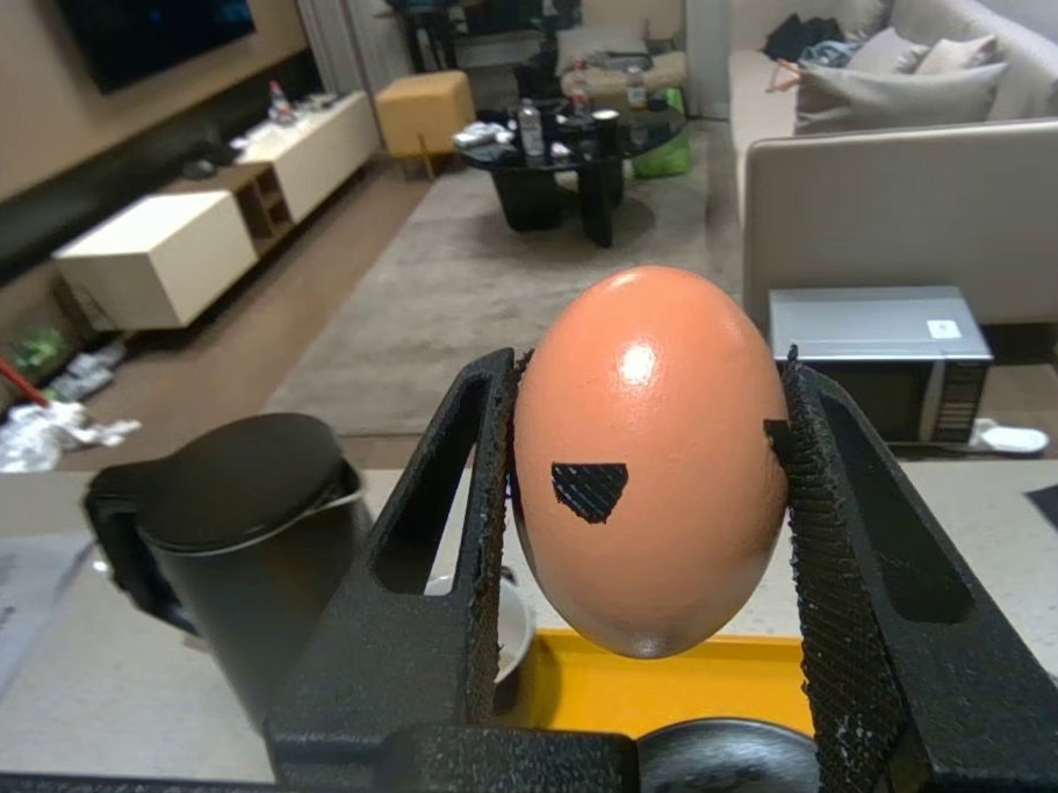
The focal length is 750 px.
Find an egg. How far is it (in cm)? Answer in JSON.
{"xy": [648, 489], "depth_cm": 9.6}
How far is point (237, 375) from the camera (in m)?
2.544
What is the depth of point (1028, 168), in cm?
173.1
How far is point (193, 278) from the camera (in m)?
2.688
